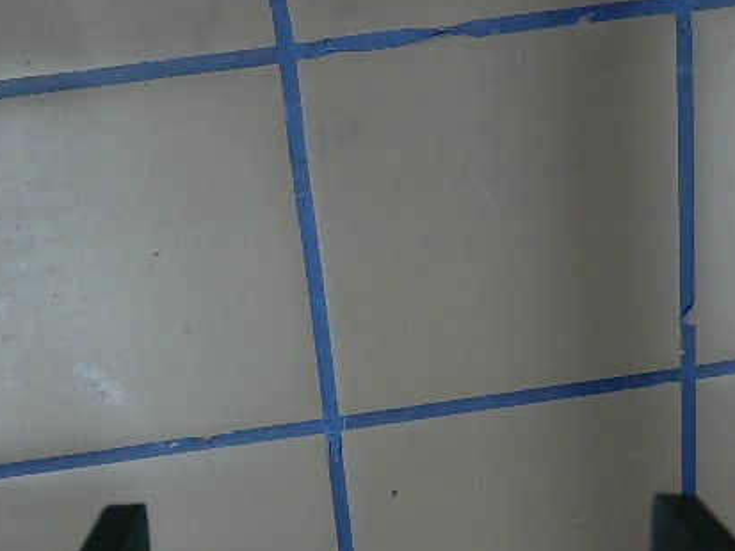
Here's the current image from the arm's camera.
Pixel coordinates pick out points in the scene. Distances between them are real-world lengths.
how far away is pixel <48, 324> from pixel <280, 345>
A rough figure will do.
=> Approximately 143 mm
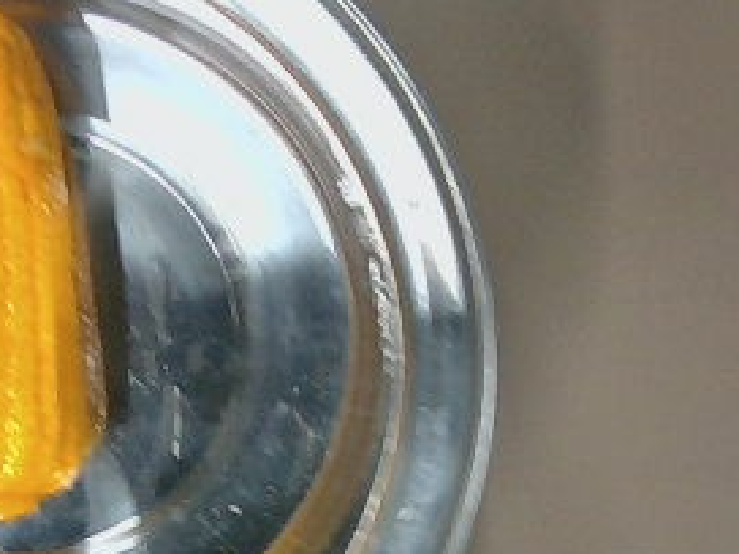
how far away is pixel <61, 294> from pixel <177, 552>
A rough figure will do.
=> Approximately 96 mm
